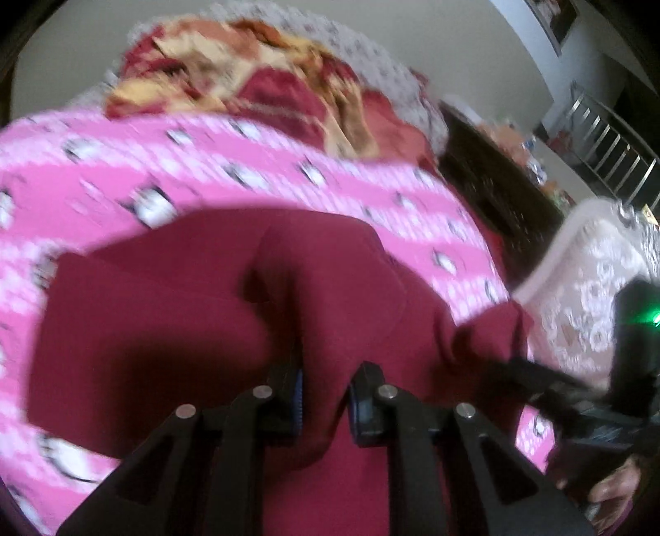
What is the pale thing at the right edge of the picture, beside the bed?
It is a piece of furniture upholstered in pale floral fabric, like an ornate chair.

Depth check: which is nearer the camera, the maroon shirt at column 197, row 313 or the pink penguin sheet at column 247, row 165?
the maroon shirt

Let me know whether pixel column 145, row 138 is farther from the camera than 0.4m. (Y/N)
N

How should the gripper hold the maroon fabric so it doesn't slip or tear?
Pinch a fold firmly, lift gently

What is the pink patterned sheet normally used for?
Covering a bed

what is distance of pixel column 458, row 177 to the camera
about 1.039m

